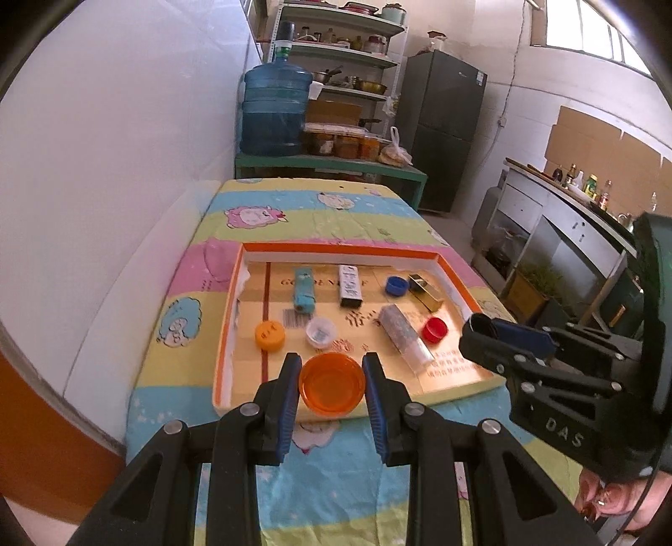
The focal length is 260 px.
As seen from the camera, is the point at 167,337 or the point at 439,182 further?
the point at 439,182

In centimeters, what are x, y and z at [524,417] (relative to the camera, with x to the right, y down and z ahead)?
(8.0, 5.2, 7.6)

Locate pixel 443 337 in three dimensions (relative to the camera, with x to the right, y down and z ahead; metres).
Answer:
(0.127, 0.050, 0.275)

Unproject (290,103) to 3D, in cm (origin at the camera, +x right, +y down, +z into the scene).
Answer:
(-16.0, -72.1, 77.4)

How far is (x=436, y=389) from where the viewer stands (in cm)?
23.4

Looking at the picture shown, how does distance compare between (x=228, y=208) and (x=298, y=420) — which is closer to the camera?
(x=298, y=420)

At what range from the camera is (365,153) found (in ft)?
3.263

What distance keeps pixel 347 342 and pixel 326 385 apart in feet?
0.483

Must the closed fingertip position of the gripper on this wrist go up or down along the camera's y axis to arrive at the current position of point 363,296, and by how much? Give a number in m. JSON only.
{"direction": "up", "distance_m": 0.031}

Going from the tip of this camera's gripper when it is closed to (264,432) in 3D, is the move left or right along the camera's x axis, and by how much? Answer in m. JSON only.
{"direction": "left", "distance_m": 0.022}

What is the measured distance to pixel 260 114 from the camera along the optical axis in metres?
0.777

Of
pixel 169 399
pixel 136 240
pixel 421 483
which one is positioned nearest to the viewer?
pixel 421 483

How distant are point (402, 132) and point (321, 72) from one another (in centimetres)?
83.1

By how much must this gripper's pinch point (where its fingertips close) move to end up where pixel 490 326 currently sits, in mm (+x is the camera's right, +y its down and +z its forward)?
(113, -11, 29)

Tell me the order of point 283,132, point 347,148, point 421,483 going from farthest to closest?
point 347,148
point 283,132
point 421,483

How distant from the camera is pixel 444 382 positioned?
0.241m

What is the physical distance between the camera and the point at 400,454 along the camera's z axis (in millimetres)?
65

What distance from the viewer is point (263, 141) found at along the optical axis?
0.845 metres

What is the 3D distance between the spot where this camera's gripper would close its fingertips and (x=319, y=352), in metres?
0.121

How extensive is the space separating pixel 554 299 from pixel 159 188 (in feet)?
4.936

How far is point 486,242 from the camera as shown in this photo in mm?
1419

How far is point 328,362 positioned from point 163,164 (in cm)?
32.6

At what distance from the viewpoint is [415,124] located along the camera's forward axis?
63.78 inches

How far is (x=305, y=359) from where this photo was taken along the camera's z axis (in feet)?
0.791

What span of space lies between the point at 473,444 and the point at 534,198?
4.794 ft

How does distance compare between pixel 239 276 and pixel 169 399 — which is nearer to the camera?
pixel 169 399

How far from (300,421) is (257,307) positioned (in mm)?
135
